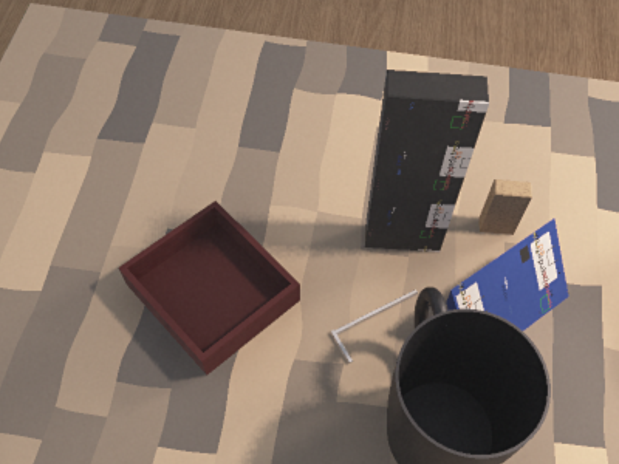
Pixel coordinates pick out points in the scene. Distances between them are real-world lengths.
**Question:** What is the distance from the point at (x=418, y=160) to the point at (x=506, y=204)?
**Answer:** ~11.2 cm

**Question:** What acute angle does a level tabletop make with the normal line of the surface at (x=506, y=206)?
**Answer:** ~0 deg

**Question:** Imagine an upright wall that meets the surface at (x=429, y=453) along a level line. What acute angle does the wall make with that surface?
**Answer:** ~1 deg

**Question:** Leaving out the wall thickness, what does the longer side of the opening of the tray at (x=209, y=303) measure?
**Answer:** ~9.0 cm

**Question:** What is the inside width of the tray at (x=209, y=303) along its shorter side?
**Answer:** ~8.1 cm

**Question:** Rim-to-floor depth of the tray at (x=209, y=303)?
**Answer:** ~2.3 cm

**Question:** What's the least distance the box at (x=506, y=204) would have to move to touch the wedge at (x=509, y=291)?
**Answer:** ~2.5 cm

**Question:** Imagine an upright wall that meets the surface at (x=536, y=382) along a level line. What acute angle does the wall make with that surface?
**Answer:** ~1 deg

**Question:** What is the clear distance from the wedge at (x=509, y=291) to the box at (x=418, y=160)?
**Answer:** ~4.8 cm

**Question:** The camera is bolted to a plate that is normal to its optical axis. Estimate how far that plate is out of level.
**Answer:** ~32 deg

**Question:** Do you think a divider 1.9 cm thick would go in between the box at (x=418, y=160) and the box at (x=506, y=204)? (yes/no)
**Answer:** Yes

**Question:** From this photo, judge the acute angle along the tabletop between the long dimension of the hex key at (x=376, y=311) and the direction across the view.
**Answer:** ~28 deg

